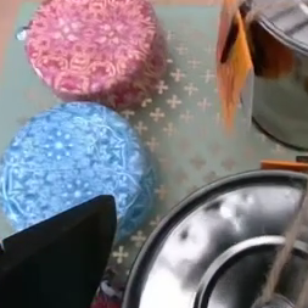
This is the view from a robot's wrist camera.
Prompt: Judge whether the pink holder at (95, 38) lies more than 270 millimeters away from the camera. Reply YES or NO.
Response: NO

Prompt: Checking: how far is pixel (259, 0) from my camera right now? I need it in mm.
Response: 114 millimeters

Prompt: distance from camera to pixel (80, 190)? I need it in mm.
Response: 167 millimeters

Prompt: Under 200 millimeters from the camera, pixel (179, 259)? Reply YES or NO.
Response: YES

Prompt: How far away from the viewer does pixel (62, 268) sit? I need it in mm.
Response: 84 millimeters

